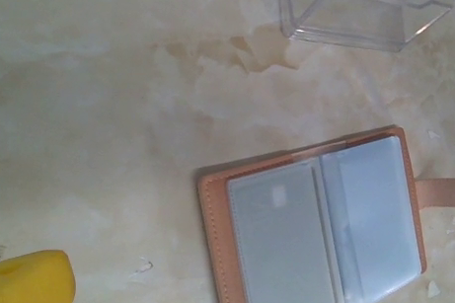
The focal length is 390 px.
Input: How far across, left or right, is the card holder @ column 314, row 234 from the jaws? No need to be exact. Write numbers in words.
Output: Right one inch.
